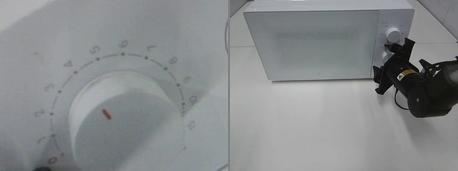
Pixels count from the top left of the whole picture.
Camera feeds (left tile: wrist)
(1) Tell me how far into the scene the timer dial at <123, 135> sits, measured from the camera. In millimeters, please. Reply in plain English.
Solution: The camera is separated from the timer dial at <123, 135> by 105mm.
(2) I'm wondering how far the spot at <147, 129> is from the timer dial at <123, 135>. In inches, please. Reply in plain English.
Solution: As the crow flies, the timer dial at <123, 135> to the spot at <147, 129> is 0.3in.
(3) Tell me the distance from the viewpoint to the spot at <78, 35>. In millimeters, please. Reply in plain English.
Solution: The spot at <78, 35> appears at a camera distance of 109mm.
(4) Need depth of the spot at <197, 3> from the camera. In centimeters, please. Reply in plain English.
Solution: In this image, the depth of the spot at <197, 3> is roughly 11.3cm.
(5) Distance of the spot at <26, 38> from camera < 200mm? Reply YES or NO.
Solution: YES
